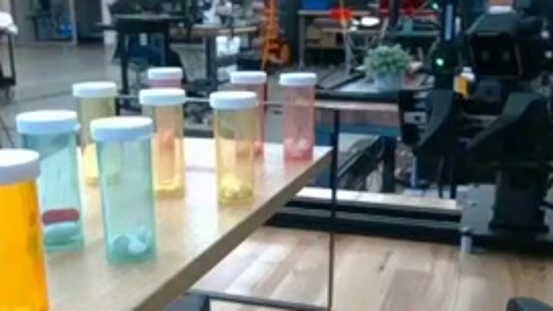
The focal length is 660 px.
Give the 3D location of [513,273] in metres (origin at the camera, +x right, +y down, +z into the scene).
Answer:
(0.240, 0.119, 0.645)

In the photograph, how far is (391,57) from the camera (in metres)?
2.056

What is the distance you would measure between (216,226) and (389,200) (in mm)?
556

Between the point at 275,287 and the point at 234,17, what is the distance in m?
4.593

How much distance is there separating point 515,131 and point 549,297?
15.8 centimetres

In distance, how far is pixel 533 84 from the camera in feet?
1.835

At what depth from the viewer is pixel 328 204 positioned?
826 millimetres

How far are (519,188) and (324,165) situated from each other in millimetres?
292

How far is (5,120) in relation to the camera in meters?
4.735

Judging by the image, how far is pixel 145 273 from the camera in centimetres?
28.2

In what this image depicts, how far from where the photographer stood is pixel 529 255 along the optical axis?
68.9 cm

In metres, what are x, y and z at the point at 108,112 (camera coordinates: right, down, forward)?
(-0.104, -0.026, 0.421)

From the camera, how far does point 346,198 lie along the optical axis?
86.4cm

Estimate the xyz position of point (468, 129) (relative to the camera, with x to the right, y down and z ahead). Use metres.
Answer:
(0.170, -0.023, 0.577)

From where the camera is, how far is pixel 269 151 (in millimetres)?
519

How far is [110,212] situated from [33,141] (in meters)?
0.046

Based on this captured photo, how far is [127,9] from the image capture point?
16.241 ft
